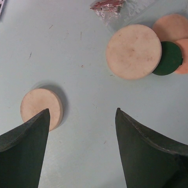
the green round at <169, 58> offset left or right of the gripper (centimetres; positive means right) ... 13.1
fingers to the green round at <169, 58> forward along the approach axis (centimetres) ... 12.0
